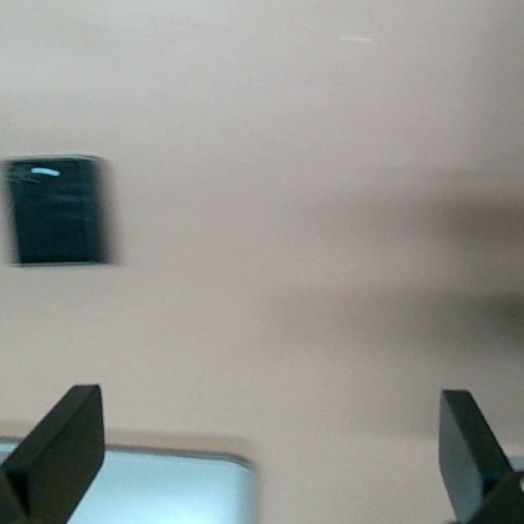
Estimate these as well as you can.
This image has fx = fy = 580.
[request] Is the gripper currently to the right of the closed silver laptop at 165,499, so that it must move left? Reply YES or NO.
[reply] YES
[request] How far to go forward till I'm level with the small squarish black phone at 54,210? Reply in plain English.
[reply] Along the gripper's pointing direction, the small squarish black phone at 54,210 lies ahead of the fingertips by 28.4 cm.
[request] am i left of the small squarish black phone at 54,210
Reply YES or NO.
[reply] NO
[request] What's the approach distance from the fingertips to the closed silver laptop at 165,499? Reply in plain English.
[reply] Along where the gripper points, the separation between its tips and the closed silver laptop at 165,499 is 28.9 cm.
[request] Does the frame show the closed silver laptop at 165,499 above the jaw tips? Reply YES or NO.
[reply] NO.
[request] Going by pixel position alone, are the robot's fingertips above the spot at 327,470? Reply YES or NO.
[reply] YES.
